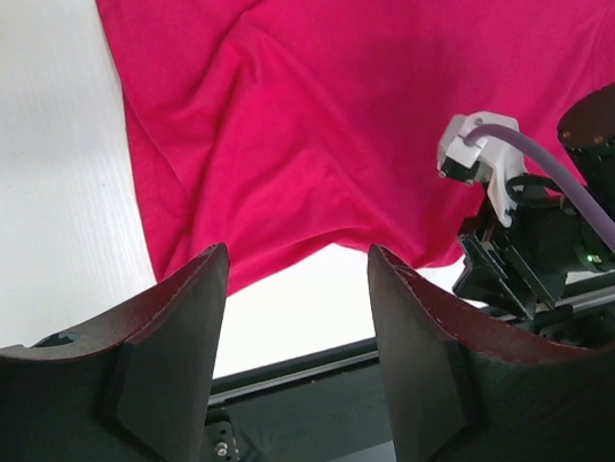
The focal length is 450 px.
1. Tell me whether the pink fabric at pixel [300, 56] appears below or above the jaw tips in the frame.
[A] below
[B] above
[B]
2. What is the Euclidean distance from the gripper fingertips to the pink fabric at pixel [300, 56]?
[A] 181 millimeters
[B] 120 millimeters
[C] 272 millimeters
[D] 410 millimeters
[C]
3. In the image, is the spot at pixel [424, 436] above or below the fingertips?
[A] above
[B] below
[B]
